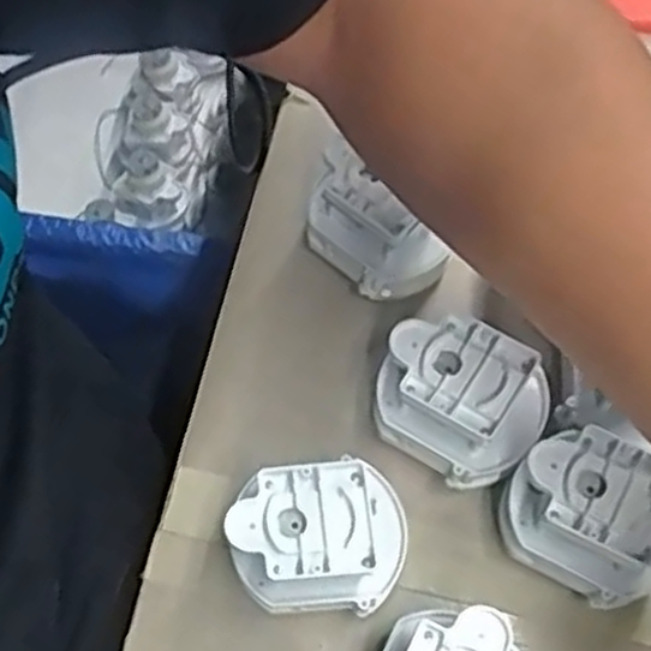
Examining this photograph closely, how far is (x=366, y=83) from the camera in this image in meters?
0.32

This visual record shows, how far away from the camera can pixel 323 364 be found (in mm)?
429

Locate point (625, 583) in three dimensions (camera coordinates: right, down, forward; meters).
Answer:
(0.118, 0.103, 0.361)

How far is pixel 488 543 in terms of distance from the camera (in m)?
0.39

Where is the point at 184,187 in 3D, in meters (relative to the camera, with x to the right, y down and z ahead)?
(-0.123, -0.116, 0.788)

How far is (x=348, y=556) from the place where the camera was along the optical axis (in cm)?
33.6

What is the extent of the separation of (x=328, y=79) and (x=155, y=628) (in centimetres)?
22.7

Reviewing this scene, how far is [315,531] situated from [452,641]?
64 mm

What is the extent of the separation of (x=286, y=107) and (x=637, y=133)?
0.775 ft

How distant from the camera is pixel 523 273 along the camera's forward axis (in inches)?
12.19

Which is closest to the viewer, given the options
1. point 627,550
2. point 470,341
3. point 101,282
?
point 627,550

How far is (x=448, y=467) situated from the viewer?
1.262 feet

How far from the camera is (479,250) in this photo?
32.5cm

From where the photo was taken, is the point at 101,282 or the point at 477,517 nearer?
the point at 477,517

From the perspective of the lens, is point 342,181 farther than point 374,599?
Yes

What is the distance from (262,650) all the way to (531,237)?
196mm

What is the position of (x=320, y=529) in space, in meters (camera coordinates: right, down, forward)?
(-0.002, 0.079, 0.340)

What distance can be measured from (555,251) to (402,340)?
0.09 meters

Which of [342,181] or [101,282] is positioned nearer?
[342,181]

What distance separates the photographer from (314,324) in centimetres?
44.0

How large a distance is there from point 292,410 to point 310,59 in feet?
0.52

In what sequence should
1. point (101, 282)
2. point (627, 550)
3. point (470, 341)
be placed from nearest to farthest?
point (627, 550) < point (470, 341) < point (101, 282)

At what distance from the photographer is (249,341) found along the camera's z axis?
0.44 metres
